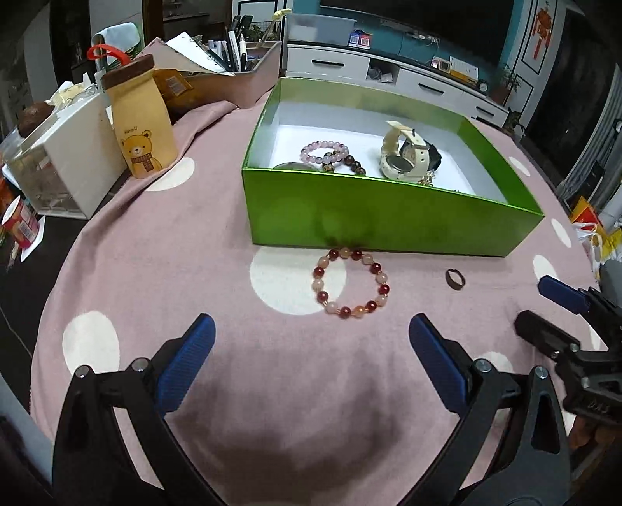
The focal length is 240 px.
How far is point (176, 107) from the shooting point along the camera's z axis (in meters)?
0.293

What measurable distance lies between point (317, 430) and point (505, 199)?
0.977ft

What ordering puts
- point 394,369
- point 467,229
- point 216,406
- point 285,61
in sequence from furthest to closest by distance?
1. point 285,61
2. point 467,229
3. point 394,369
4. point 216,406

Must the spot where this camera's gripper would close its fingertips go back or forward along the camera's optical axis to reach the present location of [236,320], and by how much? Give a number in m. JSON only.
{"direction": "forward", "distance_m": 0.023}

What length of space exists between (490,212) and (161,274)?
270 millimetres

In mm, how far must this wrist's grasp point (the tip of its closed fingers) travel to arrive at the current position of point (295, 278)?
49

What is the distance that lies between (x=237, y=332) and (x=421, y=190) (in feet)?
0.501

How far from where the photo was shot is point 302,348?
14.8 cm

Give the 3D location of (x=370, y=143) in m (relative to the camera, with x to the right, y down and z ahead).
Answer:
(0.080, -0.141, 0.296)

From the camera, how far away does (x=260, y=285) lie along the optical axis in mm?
171

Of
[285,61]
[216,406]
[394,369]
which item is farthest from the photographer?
[285,61]

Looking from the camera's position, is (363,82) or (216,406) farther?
(363,82)

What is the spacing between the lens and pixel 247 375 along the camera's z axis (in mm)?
133

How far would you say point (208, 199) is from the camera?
0.215 meters

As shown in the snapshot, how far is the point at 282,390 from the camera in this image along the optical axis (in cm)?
13.0

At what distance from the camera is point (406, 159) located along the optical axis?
253 millimetres

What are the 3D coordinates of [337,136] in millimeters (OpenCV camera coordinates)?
(36, -149, 297)

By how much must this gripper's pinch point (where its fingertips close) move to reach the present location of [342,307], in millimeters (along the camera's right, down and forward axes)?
(23, 8, 37)

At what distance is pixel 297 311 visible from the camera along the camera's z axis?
0.533ft

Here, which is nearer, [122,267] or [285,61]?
[122,267]

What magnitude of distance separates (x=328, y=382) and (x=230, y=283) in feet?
0.322

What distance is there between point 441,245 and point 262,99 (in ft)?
1.238

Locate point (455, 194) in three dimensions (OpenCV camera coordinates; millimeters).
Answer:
(98, -36, 139)

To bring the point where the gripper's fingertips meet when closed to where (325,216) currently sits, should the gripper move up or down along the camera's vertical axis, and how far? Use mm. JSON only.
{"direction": "up", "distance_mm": 55}

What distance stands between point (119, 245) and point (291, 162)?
0.635ft

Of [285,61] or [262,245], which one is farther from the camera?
[285,61]

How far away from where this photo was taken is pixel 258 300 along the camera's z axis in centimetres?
16.4
